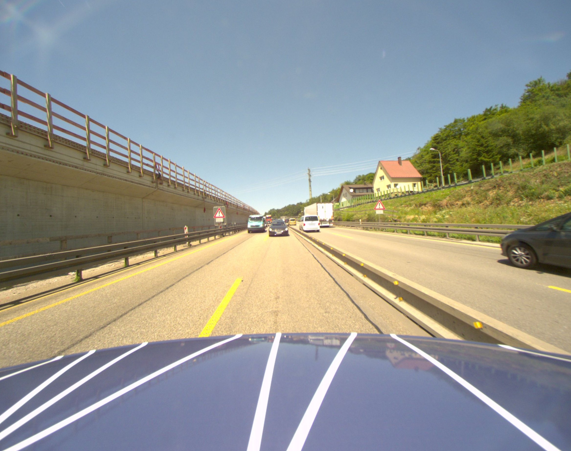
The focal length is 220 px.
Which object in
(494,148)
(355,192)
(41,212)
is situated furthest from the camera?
(355,192)

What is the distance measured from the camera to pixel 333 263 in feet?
25.6

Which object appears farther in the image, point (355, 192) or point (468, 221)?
point (355, 192)

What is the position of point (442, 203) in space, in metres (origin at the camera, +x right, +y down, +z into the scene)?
(16.29, -2.29, 23.59)

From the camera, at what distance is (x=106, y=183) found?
10829 mm

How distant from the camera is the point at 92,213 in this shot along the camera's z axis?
1091cm

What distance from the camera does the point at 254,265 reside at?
8.22m

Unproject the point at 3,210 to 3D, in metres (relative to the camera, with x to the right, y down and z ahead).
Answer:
(-9.61, -0.50, 7.28)

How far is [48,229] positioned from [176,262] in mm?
5169

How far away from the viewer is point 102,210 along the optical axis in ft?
37.9

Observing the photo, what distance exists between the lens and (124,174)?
11919mm

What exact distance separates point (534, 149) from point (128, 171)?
62196 millimetres

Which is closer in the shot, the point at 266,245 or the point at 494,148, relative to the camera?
the point at 266,245

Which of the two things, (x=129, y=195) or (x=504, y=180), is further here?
(x=504, y=180)

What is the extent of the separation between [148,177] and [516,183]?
1045 inches

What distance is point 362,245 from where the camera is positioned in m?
13.1

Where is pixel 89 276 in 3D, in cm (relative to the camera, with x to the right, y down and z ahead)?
(-675, 174, 748)

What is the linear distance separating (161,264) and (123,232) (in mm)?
6309

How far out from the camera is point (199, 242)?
17.8m

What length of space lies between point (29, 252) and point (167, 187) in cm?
939

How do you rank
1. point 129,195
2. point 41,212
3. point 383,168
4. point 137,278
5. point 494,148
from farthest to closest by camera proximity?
1. point 383,168
2. point 494,148
3. point 129,195
4. point 41,212
5. point 137,278

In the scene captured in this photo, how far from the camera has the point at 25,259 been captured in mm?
6577

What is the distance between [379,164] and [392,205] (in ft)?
96.2
